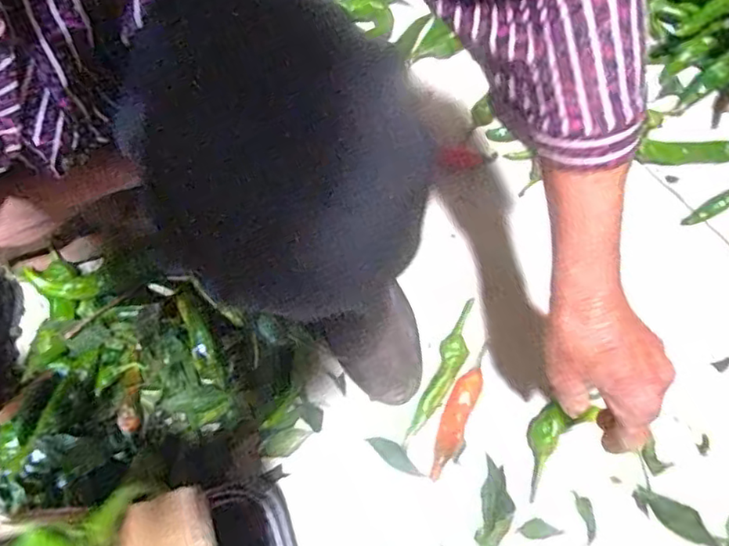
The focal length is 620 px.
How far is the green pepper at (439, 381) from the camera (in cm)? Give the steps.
Opposite edges: (469, 300), (417, 433)
True span: about 13.8 cm
Span in pixels = sqrt((469 - 417)^2 + (433 - 300)^2) = 143 px
Depth = focal length * true span / span in pixels = 620 * 13.8 / 143 = 59.8 cm
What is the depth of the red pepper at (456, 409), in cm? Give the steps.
Opposite edges: (478, 356), (440, 476)
True span: about 11.8 cm
Span in pixels = sqrt((478 - 440)^2 + (476 - 356)^2) = 126 px
Depth = focal length * true span / span in pixels = 620 * 11.8 / 126 = 58.1 cm
